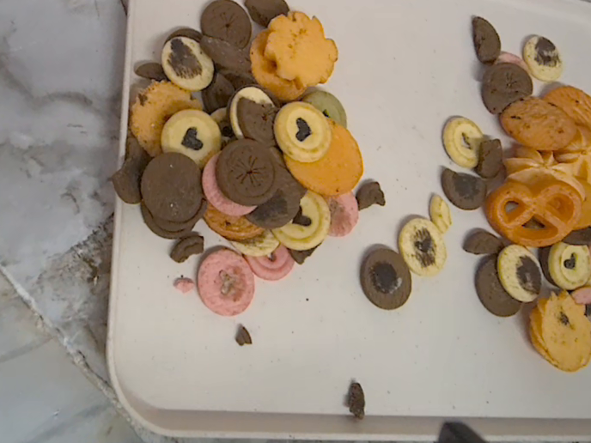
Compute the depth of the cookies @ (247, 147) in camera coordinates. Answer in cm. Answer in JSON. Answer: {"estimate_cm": 28}
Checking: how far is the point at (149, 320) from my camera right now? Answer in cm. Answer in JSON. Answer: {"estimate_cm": 28}
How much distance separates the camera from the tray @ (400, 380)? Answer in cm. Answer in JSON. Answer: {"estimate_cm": 35}
